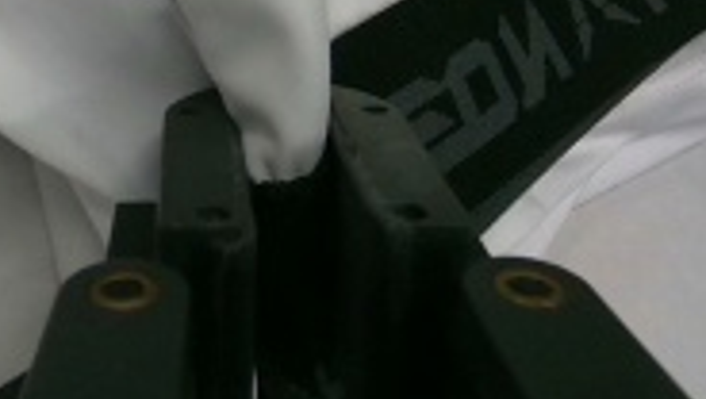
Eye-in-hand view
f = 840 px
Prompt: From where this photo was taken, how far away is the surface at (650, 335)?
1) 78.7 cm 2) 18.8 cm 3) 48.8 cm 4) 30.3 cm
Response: 2

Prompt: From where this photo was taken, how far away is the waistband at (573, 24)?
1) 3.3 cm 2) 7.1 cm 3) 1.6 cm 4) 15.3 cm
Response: 4

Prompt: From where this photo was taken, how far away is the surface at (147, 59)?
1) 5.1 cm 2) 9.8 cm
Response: 2

